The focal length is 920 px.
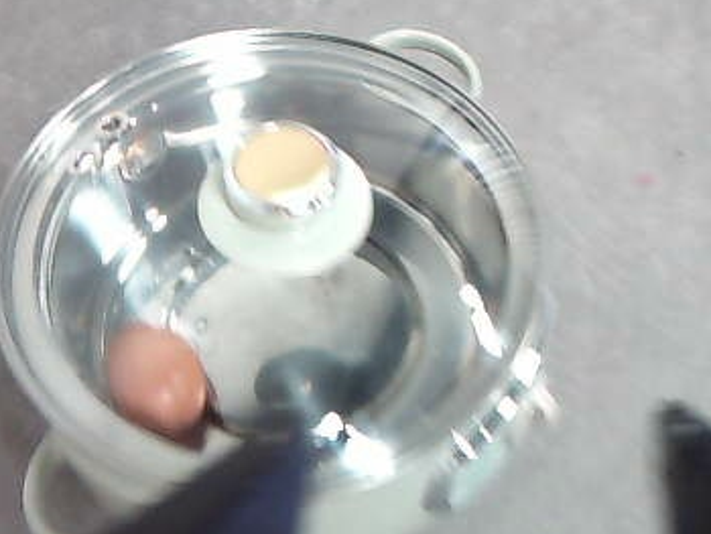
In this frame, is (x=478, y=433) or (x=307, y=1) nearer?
(x=478, y=433)

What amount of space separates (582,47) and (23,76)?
380 millimetres

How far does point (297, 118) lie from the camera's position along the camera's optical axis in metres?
0.49

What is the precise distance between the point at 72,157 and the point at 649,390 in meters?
0.34

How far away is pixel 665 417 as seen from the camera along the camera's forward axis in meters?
0.52

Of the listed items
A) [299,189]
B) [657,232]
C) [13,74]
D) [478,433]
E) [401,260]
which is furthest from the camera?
[13,74]

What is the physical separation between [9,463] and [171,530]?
45.3 centimetres

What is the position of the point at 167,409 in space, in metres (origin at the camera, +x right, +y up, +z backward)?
(-0.083, -0.063, -0.430)

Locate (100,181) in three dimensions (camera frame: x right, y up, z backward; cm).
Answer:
(-11.8, 4.0, -45.4)

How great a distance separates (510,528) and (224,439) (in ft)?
0.53

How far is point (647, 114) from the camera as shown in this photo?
24.74 inches

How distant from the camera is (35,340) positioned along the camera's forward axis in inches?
15.77

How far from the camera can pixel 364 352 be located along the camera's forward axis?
530 mm

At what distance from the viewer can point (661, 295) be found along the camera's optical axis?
0.56 metres

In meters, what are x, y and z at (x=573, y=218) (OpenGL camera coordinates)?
(0.141, 0.032, -0.587)

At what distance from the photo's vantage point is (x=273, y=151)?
1.232ft

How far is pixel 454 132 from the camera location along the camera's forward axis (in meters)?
0.46

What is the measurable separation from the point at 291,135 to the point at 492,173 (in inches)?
4.54

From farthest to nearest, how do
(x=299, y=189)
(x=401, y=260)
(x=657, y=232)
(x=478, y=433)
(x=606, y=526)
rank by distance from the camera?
(x=657, y=232)
(x=401, y=260)
(x=606, y=526)
(x=478, y=433)
(x=299, y=189)

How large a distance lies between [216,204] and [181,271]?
148 millimetres

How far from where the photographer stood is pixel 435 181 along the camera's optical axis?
0.49 m

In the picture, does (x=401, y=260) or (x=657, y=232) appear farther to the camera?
(x=657, y=232)

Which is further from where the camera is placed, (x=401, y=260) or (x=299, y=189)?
(x=401, y=260)
